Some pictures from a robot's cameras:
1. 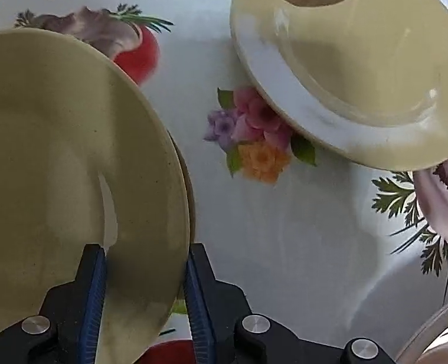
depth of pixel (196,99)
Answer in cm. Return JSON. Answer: {"estimate_cm": 17.9}
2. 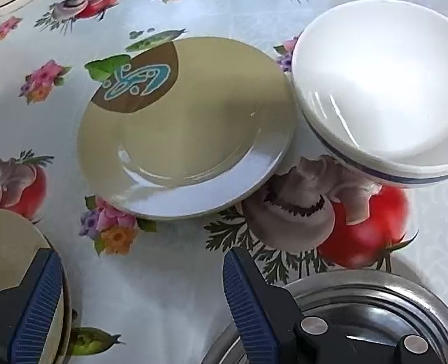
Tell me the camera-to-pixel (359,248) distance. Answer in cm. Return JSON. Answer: {"estimate_cm": 19.2}
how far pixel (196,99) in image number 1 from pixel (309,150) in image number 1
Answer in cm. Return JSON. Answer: {"estimate_cm": 6.1}
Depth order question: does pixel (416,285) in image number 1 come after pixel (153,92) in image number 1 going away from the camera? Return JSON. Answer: {"estimate": false}
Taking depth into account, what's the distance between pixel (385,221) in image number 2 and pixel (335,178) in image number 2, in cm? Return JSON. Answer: {"estimate_cm": 4.1}
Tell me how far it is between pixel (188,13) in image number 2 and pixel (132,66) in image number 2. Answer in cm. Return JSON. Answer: {"estimate_cm": 9.4}
